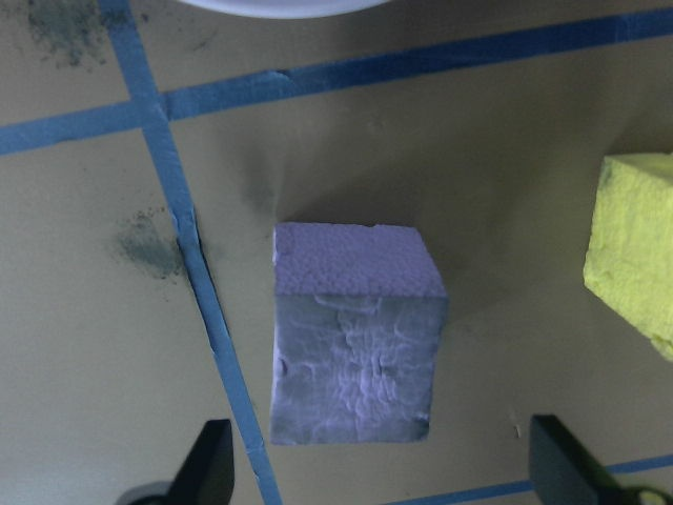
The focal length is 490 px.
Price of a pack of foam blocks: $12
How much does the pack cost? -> It costs $12.
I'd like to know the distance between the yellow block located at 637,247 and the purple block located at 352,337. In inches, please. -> around 4.5 inches
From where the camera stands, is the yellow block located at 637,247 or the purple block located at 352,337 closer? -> the purple block
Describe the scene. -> Two foam-like blocks, one purple and one yellow, sit on a grey-brown surface marked with lines of blue tape. Part of a pale, rounded object shows at the top edge, and dark gripper fingers are visible at the bottom. The surface has a few dark smudges.
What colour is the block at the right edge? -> The block at the right edge is yellow.
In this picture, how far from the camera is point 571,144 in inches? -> around 7.7 inches
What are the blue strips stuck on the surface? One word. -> Tape
